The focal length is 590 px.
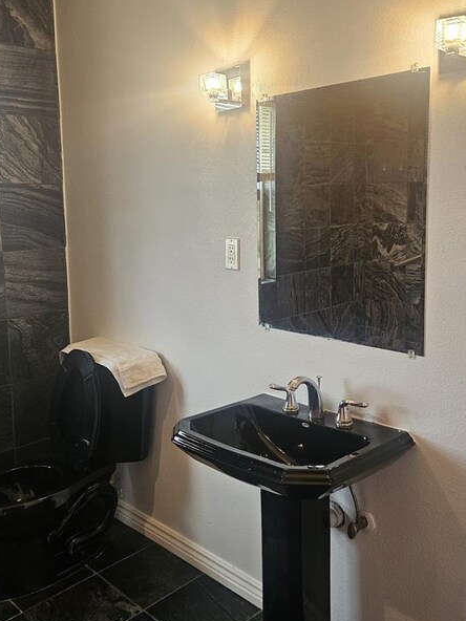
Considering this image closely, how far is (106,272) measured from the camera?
108 inches

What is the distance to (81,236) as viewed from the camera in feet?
9.33

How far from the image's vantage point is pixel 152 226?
8.02 feet

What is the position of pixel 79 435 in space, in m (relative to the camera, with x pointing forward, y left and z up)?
(2.55, 0.65, -0.53)

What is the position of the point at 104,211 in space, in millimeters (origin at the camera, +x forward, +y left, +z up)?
(2678, 587, 455)

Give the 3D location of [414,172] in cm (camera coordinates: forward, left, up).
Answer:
(160, -50, 38)

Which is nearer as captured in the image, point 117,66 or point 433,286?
point 433,286

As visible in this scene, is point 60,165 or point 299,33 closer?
point 299,33

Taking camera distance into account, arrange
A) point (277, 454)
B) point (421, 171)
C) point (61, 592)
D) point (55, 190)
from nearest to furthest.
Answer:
point (421, 171), point (277, 454), point (61, 592), point (55, 190)

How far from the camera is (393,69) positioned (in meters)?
1.60

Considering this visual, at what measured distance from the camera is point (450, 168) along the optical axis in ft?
5.00

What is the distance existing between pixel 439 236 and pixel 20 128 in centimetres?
203

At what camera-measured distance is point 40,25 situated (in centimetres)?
272

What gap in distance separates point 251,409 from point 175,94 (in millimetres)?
1225

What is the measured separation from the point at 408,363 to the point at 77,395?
1491 mm

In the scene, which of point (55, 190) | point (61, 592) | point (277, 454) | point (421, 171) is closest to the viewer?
point (421, 171)

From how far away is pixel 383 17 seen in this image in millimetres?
1598

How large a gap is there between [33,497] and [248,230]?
1.31 meters

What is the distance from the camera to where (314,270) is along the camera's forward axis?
1920 mm

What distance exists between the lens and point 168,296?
95.9 inches

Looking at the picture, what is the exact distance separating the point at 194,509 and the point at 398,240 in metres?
1.44

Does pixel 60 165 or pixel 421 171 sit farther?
pixel 60 165

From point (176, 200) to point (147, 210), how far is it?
20cm
